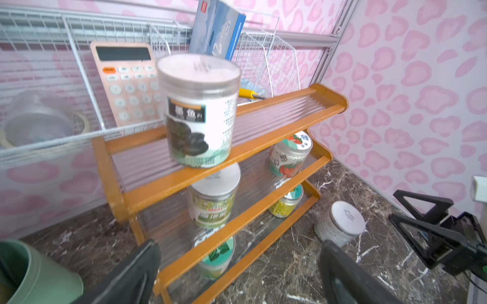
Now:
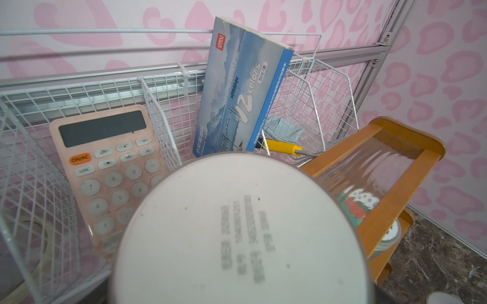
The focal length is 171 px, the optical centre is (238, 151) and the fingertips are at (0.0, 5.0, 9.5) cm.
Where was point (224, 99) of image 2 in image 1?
[204, 47]
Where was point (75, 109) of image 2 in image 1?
[105, 37]
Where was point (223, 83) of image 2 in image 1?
[205, 35]
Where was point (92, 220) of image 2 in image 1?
[116, 110]
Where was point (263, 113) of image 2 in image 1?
[227, 54]
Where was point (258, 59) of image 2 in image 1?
[226, 19]
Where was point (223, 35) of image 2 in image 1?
[205, 3]
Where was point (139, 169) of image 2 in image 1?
[146, 85]
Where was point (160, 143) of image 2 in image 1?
[159, 71]
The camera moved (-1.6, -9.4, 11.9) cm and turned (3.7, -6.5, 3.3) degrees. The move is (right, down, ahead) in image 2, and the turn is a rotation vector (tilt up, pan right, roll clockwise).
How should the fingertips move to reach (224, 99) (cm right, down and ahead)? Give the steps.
Match in image 1: (204, 47)
Lens distortion: small, but non-square pixels can throw off triangulation
Depth: about 19.9 cm
Right of the camera: about -1.6 cm
Down from the camera: about -5.7 cm
From the fingertips = (right, down, depth) - fingertips = (-1.6, -5.7, 19.9) - (0.0, 5.0, 9.5) = (-1.6, -10.7, 10.4) cm
Would closing now pinch that exact spot? no
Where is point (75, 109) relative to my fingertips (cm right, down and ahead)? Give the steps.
Match in image 1: (105, 37)
Lens distortion: small
Without the rotation = (105, 37) rotated by (-3.7, 6.5, -3.3) degrees = (133, 66)
Disparity in x = 133 - 75 = 58 px
Pixels from centre = 133 - 238 = -105 px
Depth = (focal length * move right - pixels from centre * move ahead) / disparity = (171 * (-1.6) - (-105) * 11.9) / 58 = (-273.6 - (-1249.5)) / 58 = 975.9 / 58 = 16.8 cm
Right of the camera: about -16.1 cm
Down from the camera: about -3.9 cm
From the fingertips = (right, down, depth) - fingertips = (-16.1, -3.9, 16.8) - (0.0, 5.0, 9.5) = (-16.1, -8.9, 7.3) cm
Would closing now pinch that exact spot? no
